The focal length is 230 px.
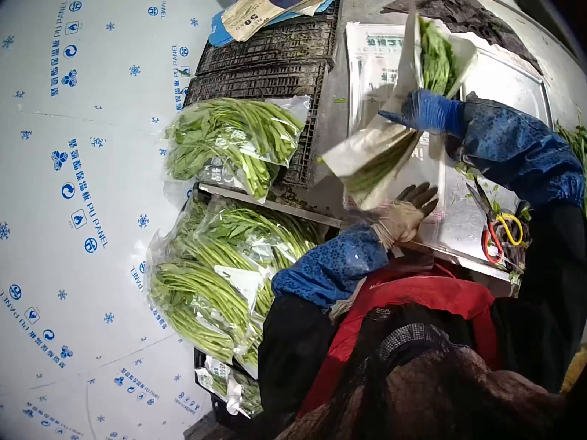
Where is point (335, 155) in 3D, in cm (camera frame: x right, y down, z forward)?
(9.2, -13.8, 46.6)

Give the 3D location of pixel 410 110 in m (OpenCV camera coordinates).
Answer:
(0.207, -0.188, 0.320)

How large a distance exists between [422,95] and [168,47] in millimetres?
934

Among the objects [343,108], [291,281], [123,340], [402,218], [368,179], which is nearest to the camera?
[402,218]

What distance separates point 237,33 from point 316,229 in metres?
0.805

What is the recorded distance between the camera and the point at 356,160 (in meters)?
0.430

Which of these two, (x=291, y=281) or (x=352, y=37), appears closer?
(x=291, y=281)

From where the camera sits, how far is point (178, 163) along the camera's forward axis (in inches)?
26.76

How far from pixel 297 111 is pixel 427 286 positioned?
1.737 feet

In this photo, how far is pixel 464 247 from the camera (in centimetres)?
46.5

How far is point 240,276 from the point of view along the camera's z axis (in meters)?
0.696

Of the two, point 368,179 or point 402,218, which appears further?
point 368,179

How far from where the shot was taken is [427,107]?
291 mm

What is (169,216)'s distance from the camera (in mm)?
857

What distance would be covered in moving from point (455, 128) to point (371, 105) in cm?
33.3

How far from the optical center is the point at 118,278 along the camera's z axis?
0.655 m

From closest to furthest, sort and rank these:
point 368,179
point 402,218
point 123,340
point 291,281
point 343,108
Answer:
point 402,218 → point 291,281 → point 368,179 → point 343,108 → point 123,340

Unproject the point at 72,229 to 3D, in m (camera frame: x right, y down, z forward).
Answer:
(-0.714, 0.031, 0.468)

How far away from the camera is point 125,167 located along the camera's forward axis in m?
0.633

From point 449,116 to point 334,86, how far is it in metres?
0.427

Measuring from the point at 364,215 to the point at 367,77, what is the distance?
406mm

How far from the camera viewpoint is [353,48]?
535mm
